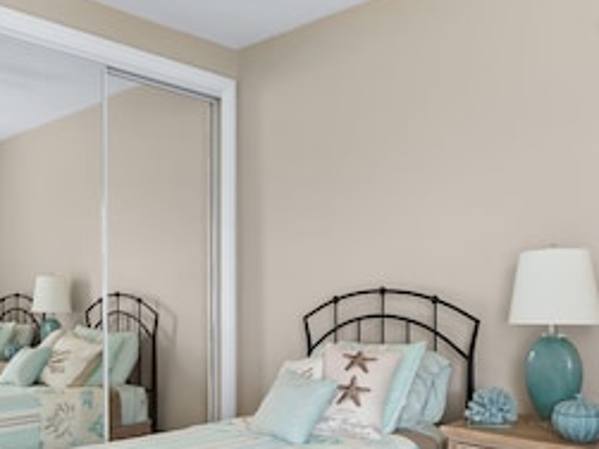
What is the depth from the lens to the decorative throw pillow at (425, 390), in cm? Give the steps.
Edges: (438, 352), (409, 430)
Actual size across the line of sight ≈ 36.3 cm
Apparent size = √((438 − 409)² + (430 − 352)²) = 83 px
Focal length ≈ 690 px
Distance = focal length × actual size / apparent size = 690 × 36.3 / 83 = 301.8 cm
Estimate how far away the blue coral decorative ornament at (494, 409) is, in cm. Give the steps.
Edges: (465, 407), (518, 407)
Actual size across the line of sight ≈ 19.9 cm
Apparent size = 518 − 465 = 53 px
Distance = focal length × actual size / apparent size = 690 × 19.9 / 53 = 259.1 cm
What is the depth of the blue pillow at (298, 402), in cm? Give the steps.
Edges: (322, 377), (283, 441)
Actual size across the line of sight ≈ 30.6 cm
Apparent size = √((322 − 283)² + (441 − 377)²) = 75 px
Distance = focal length × actual size / apparent size = 690 × 30.6 / 75 = 281.5 cm
